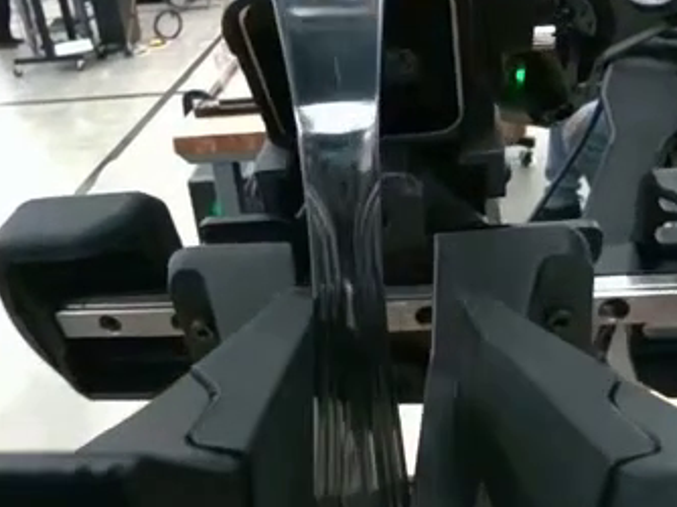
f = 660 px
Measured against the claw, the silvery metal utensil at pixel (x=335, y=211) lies left.
